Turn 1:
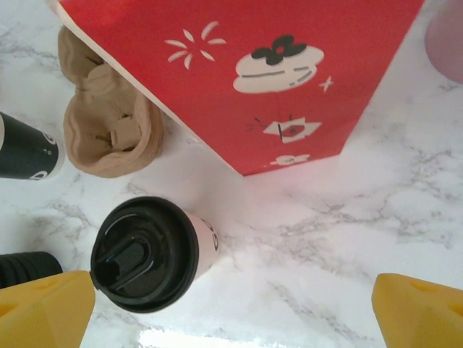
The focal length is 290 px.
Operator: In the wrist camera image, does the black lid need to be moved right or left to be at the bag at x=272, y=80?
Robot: Right
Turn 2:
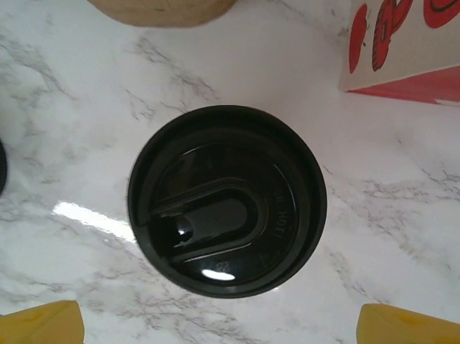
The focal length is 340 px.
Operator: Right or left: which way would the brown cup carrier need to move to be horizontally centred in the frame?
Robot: Right
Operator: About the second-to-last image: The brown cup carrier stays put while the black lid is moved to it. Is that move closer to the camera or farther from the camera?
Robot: Farther
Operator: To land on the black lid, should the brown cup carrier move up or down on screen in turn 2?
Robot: Down
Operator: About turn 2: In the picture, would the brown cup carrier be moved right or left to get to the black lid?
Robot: Right
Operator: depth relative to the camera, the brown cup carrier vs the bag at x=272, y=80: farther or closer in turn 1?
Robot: Farther
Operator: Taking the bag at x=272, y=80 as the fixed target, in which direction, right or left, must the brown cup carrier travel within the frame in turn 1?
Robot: Right
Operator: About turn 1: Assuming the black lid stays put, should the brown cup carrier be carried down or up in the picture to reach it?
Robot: Down
